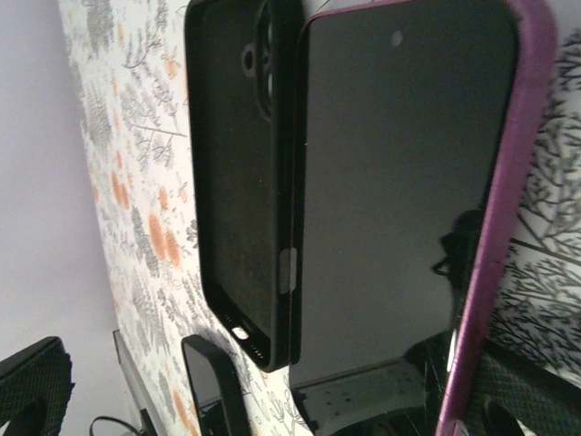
Would a person carrying the purple-rimmed phone at (398, 182) over to the empty black phone case at (235, 182) have to move it toward the right or the left side of the photo?

left

Would a robot that picked up the purple-rimmed phone at (398, 182) and carried it to the empty black phone case at (235, 182) need to move it farther from the camera or closer to the camera?

farther

